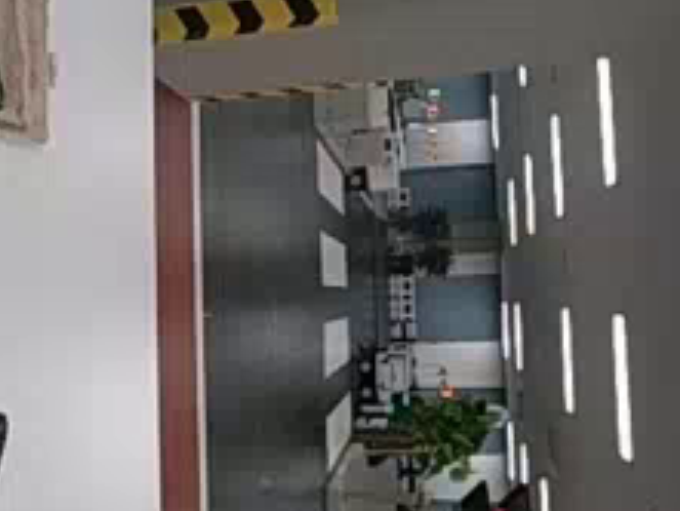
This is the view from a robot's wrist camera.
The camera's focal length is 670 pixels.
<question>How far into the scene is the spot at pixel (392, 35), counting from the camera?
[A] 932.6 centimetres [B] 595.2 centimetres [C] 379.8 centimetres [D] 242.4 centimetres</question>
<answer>[D]</answer>
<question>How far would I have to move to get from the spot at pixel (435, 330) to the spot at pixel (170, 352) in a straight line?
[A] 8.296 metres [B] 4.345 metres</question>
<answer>[A]</answer>
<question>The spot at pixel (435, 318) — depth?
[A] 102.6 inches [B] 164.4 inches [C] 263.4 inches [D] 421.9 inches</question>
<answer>[D]</answer>
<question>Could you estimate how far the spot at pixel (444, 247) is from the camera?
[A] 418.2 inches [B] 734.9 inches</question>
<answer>[A]</answer>
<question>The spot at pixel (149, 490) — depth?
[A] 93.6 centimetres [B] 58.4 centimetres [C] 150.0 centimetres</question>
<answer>[B]</answer>
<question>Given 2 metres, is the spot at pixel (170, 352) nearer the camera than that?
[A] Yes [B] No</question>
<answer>[B]</answer>
